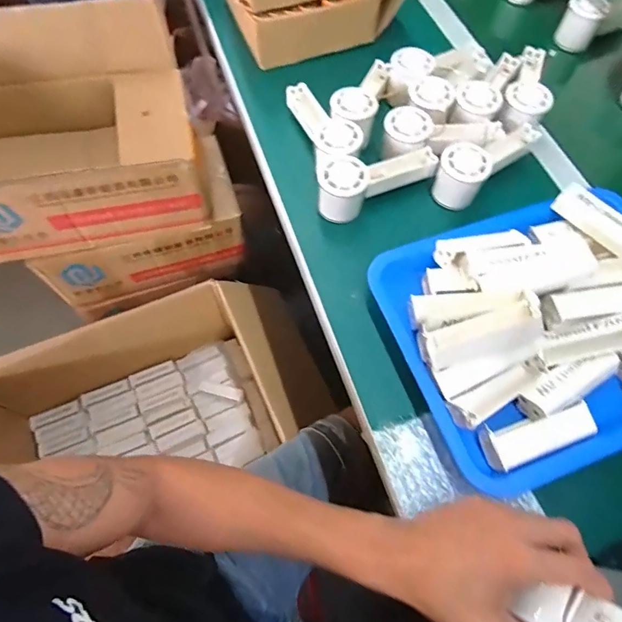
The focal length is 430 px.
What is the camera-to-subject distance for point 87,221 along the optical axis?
702mm

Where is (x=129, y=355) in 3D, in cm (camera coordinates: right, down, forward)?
(-41.7, 10.4, 99.6)

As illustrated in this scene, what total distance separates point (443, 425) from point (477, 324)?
0.330 ft

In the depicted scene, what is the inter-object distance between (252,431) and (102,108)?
69.9cm

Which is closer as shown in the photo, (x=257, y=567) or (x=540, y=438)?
(x=540, y=438)

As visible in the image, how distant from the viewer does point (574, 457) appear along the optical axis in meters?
0.39

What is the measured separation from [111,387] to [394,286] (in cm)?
79.7

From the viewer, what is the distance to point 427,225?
0.57 meters

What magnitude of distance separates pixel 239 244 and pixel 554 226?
593mm

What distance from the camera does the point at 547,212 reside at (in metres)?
0.51

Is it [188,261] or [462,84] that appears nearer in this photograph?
[462,84]

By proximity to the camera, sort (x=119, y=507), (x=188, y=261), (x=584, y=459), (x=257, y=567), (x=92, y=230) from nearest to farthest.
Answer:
(x=119, y=507), (x=584, y=459), (x=257, y=567), (x=92, y=230), (x=188, y=261)

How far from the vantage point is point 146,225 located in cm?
74.4

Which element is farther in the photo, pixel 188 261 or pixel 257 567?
pixel 188 261

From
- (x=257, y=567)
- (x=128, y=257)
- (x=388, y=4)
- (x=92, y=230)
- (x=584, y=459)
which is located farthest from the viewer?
(x=128, y=257)

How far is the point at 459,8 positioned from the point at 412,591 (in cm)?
99.9

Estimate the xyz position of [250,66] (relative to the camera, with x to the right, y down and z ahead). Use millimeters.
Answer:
(-92, -372, 657)

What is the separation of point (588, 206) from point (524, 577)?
1.268 ft

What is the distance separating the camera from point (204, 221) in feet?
2.57

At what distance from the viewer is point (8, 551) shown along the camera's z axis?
0.21 m

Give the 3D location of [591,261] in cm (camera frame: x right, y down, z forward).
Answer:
(27.4, -4.8, 42.0)

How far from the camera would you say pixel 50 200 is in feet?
2.11

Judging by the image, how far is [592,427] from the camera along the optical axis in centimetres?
39.8
